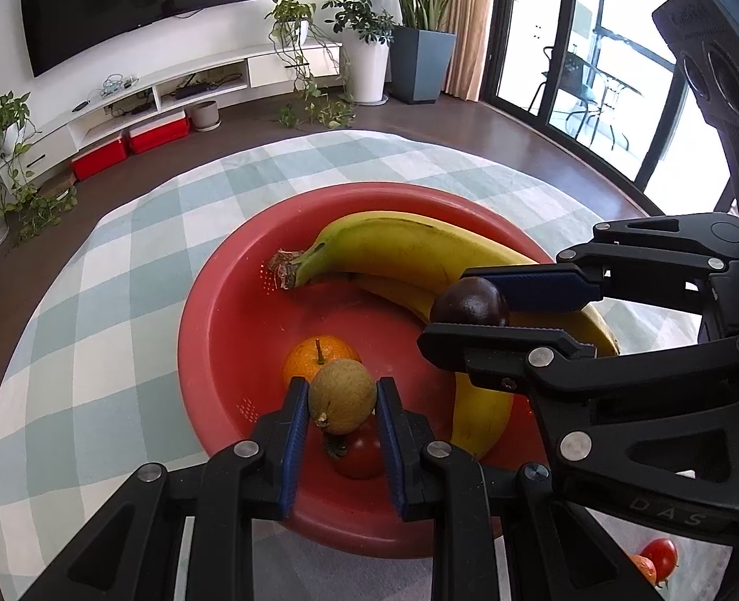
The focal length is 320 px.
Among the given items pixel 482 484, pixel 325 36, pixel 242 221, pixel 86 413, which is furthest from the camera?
pixel 325 36

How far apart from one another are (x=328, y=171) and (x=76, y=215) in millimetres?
1514

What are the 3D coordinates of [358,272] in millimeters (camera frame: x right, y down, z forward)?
(-6, -16, 188)

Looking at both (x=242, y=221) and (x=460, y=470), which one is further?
(x=242, y=221)

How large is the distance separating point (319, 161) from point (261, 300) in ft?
0.72

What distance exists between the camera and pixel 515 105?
1.93m

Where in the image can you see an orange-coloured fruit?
(645,567)

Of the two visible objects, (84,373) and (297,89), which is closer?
(84,373)

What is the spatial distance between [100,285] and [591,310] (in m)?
0.32

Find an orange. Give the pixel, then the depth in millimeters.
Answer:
(307,355), 146 millimeters

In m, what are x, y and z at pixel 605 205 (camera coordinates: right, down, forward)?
(1.300, -0.512, 1.357)

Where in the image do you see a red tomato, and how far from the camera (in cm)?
(359, 454), 12.2 cm

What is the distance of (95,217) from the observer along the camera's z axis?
3.253 ft

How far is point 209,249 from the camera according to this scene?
0.23 m

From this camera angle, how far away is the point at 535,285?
0.11m

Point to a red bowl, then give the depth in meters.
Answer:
(226, 305), 0.137 meters

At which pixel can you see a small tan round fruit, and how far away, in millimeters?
[342, 396], 106 millimeters

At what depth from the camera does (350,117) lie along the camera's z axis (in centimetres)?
156.4

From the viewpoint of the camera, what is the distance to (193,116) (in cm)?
138.9

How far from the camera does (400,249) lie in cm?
15.7

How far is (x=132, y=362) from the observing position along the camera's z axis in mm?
160

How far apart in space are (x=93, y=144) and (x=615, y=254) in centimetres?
209.0
